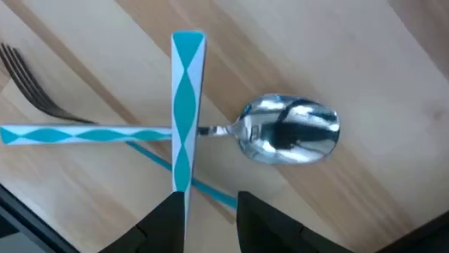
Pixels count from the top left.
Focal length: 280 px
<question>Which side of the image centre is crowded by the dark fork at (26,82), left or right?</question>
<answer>left</answer>
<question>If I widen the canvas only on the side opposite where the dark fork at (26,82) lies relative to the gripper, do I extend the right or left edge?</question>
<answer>right</answer>
